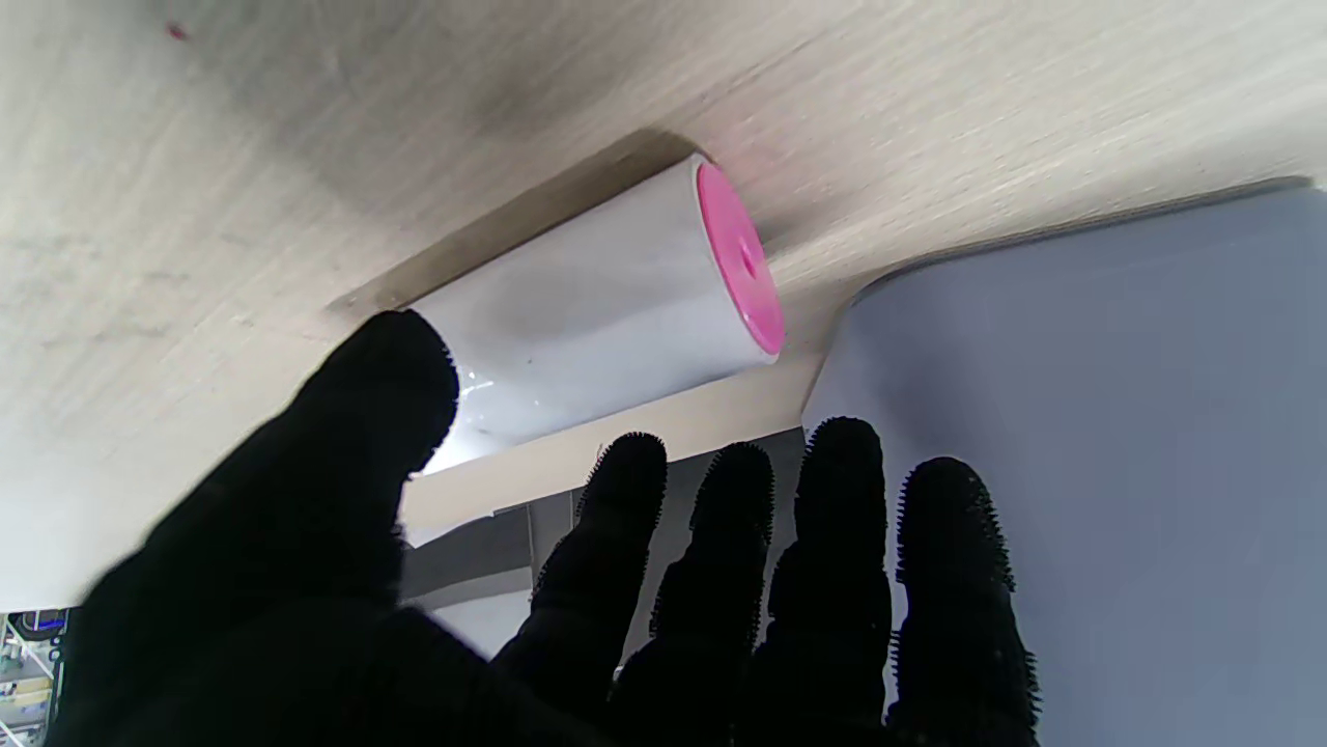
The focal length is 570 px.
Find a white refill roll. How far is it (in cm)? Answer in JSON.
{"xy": [619, 312], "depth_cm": 10.4}
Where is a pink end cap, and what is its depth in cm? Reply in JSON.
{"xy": [767, 325], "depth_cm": 11.7}
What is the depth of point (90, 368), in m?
0.155
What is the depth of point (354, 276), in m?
0.135
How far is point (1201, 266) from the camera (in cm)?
15.6
